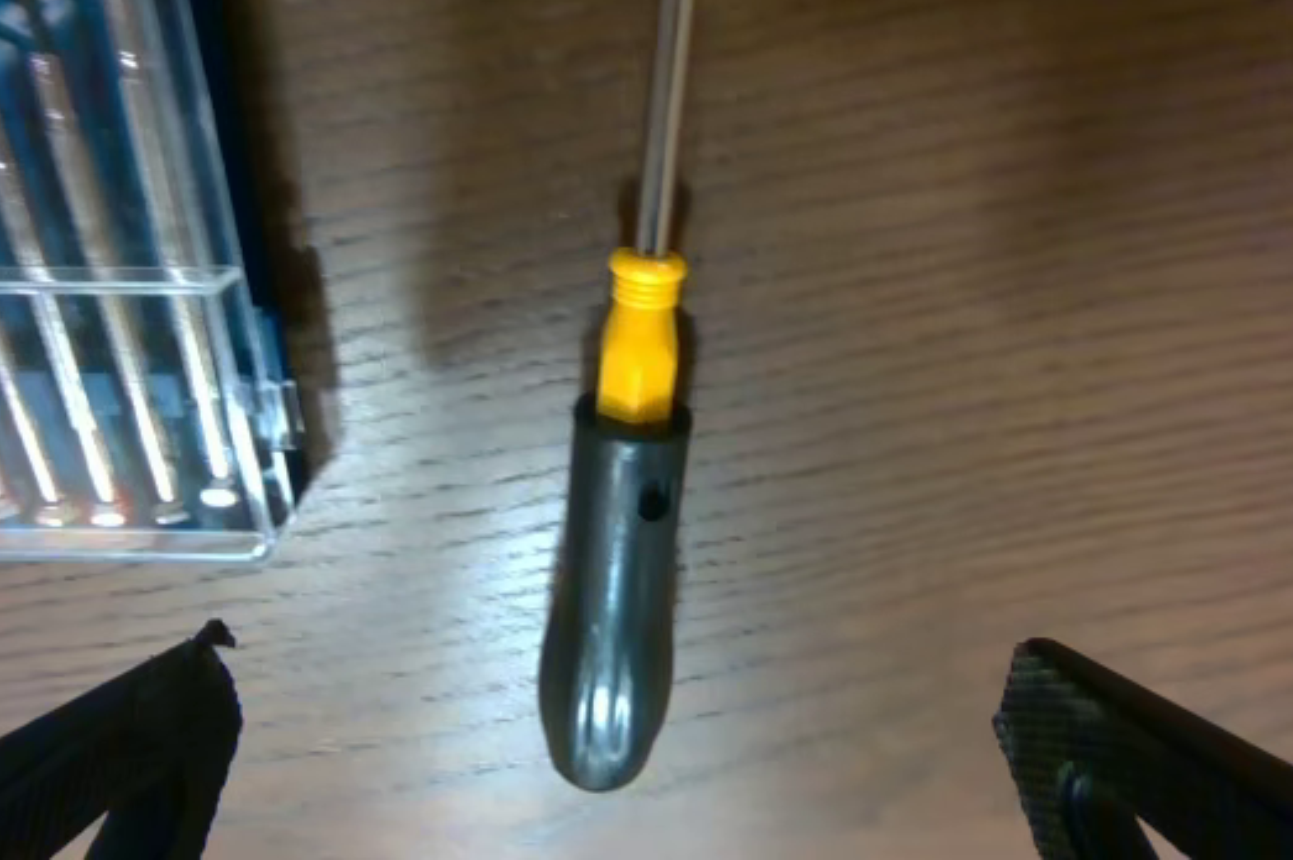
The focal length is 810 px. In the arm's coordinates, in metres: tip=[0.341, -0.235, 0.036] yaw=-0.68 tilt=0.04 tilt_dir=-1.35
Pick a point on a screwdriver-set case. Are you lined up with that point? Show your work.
Screwdriver-set case: pixel (65, 413)
Where the gripper would land: (605, 555)
Error right in the picture ≈ -0.083 m
Error up in the picture ≈ 0.019 m
Picture right, in the arm's axes = (cos(yaw), sin(yaw)) = (cos(-0.68), sin(-0.68)) = (0.778, -0.629)
Picture up, in the arm's axes = (-sin(yaw), cos(yaw)) = (0.629, 0.778)
Move = error right × picture right + error up × picture up = -0.083 × (0.778, -0.629) + 0.019 × (0.629, 0.778) = (-0.053, 0.067) m
New position = tip + move = (0.341, -0.235) + (-0.053, 0.067) = (0.288, -0.168) m
Distance to move = √((-0.053)² + 0.067²) = 0.085 m
Lined up (within 0.02 m)? 0.085 ≥ 0.02, so no
